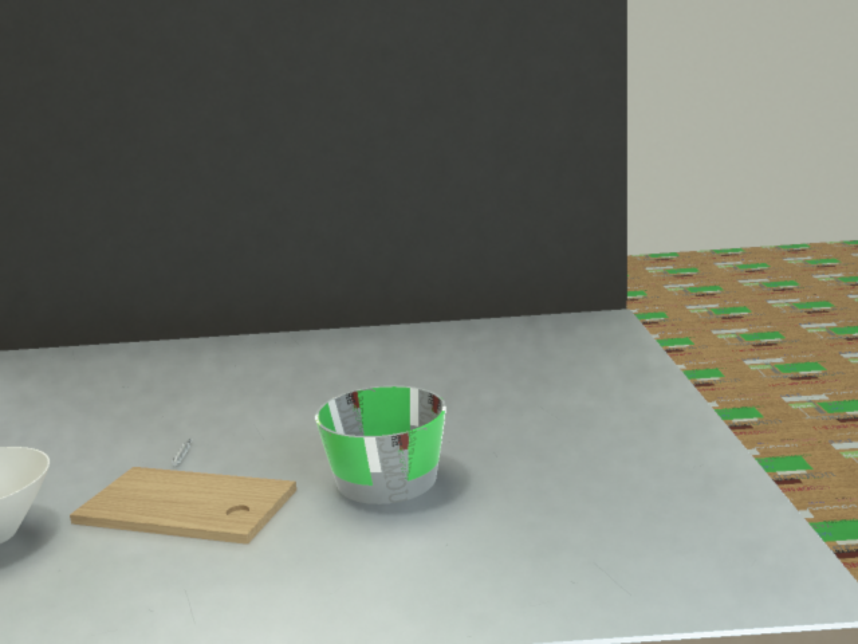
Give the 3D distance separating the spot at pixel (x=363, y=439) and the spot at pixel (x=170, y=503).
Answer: 0.16m
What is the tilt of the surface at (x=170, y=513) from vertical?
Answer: 90 deg
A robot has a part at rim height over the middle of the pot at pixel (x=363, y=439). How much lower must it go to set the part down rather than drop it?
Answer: 0.06m
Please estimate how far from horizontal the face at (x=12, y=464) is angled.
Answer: 58 deg
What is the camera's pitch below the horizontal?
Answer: 17 deg
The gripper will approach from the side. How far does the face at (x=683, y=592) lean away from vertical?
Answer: 90 deg
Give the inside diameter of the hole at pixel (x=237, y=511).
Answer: 0.02m
